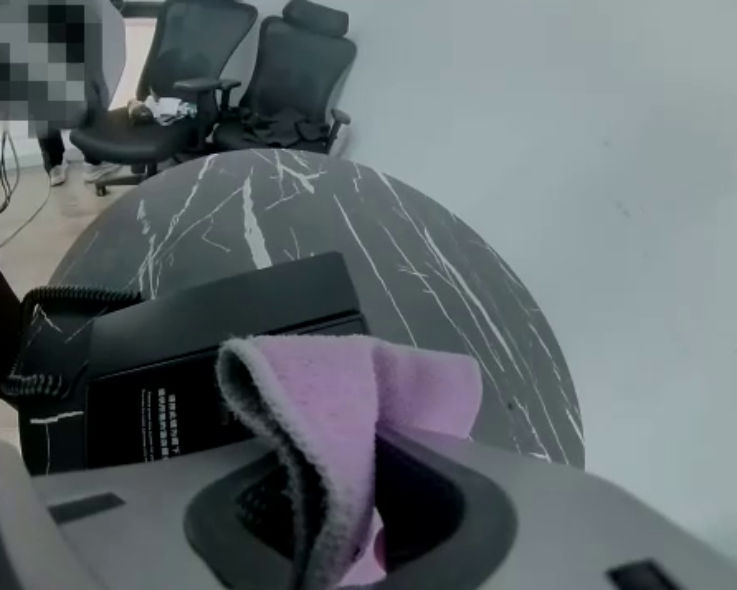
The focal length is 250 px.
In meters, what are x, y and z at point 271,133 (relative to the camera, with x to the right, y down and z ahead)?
(-0.429, -0.742, 0.980)

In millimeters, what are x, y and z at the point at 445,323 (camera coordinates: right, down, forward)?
(106, 38, 338)

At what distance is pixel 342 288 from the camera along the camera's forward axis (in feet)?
0.487

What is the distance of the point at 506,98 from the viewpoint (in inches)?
21.60

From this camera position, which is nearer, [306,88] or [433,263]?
[433,263]

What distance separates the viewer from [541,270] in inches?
21.29

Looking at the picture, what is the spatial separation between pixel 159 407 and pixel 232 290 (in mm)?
82

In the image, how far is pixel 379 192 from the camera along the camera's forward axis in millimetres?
483

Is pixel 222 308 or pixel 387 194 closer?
pixel 222 308

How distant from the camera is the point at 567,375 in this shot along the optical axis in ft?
1.417

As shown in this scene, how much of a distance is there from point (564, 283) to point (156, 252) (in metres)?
0.725

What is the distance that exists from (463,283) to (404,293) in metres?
0.148

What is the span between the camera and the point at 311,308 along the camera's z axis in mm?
141

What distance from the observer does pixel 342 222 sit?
367 millimetres

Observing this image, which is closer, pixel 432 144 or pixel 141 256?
pixel 141 256

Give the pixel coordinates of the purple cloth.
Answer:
[357, 402]

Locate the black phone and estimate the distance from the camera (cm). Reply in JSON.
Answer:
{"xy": [192, 361], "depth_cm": 11.9}

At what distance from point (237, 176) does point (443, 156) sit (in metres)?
0.669

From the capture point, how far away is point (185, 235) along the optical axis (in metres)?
0.230
